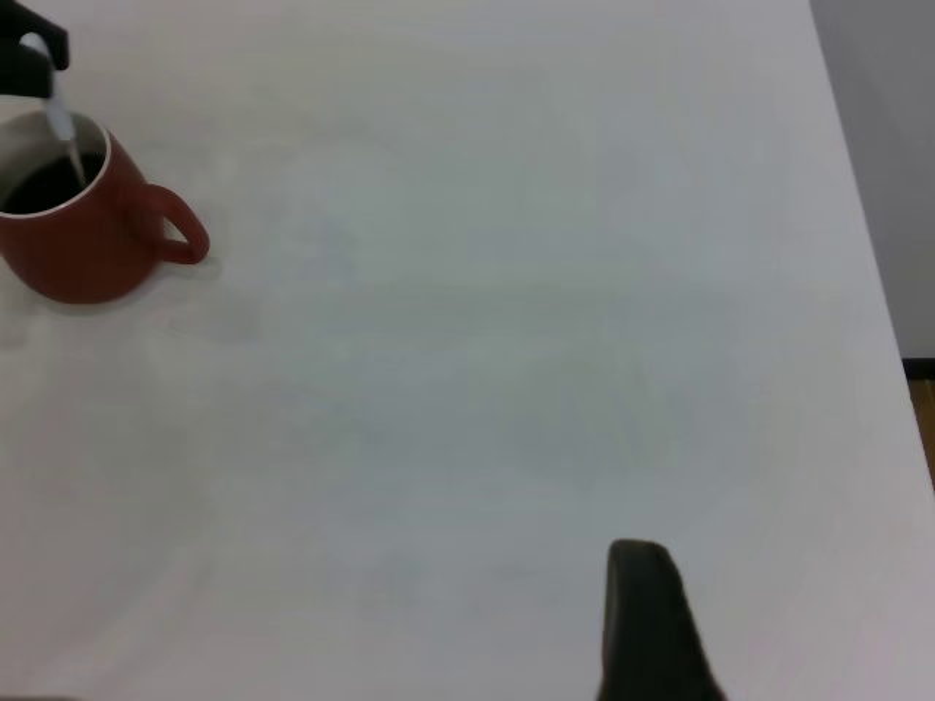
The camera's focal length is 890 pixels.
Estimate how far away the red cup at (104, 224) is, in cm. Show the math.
Actual size ≈ 10.7 cm
Edge pixels: (104, 129), (104, 301)
Size in pixels = 301 − 129 = 172 px
Distance from the camera = focal length × actual size / size in pixels = 890 × 10.7 / 172 = 55.4 cm
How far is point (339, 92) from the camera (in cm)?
65.9
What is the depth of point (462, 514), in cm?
50.1
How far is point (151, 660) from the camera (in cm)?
46.2
